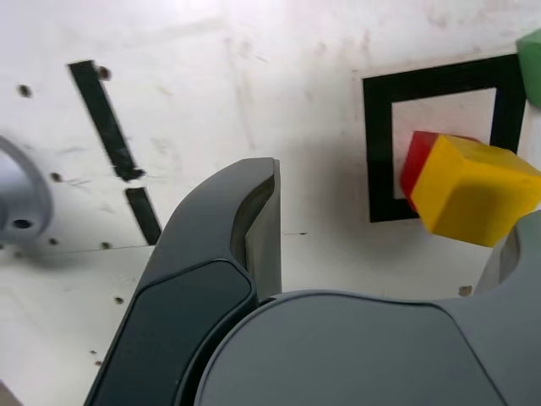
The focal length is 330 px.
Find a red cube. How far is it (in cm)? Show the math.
Pixel: (417, 161)
Edge pixels: (406, 197), (427, 132)
Size in the image = sqrt((427 - 406)**2 + (197 - 132)**2) = 68 px
Real size ~ 4.6 cm
Distance = focal length * real size / size in the image = 330 * 4.6 / 68 = 22.3 cm
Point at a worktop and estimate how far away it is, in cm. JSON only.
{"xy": [253, 85], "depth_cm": 21.2}
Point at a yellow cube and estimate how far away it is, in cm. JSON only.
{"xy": [473, 190], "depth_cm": 14.8}
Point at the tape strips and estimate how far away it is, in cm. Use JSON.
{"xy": [101, 117], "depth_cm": 23.4}
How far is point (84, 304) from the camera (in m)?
0.34
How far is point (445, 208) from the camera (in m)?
0.15
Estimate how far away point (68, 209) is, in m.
0.28
